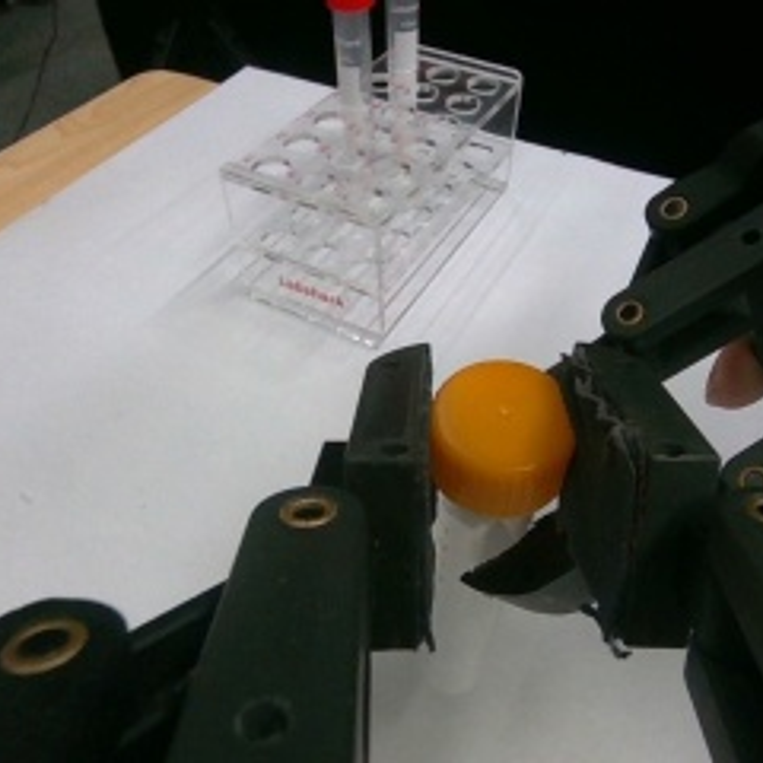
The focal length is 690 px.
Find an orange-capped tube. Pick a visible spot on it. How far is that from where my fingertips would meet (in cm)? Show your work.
Where the fingertips would meet: pixel (494, 428), depth ~ 11.4 cm
Orange-capped tube: pixel (503, 440), depth ~ 8.8 cm
Forward = object depth - fingertip depth = 8.8 - 11.4 = -2.6 cm
Right of the fingertips ~ -0.1 cm
Down from the fingertips ~ 0.0 cm
Total distance = sqrt(forward**2 + right**2 + down**2) = sqrt((-2.6)**2 + (-0.1)**2 + 0.0**2) = 2.6 cm
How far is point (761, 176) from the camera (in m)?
0.122
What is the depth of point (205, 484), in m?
0.277
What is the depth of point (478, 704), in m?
0.226
